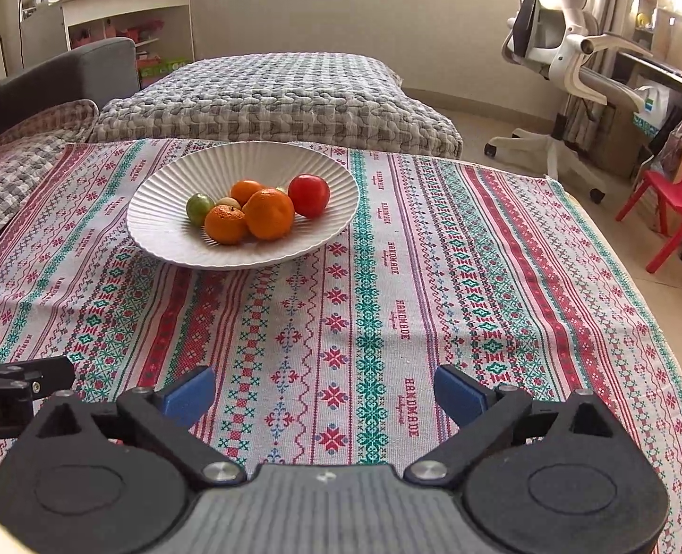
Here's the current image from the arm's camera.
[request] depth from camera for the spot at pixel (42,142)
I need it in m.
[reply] 0.393 metres
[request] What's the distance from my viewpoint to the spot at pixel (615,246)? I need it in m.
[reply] 0.950 metres
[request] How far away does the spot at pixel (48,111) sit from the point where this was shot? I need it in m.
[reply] 0.440 metres
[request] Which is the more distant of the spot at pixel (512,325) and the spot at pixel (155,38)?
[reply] the spot at pixel (155,38)
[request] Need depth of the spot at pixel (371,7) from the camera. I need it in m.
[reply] 1.433 metres
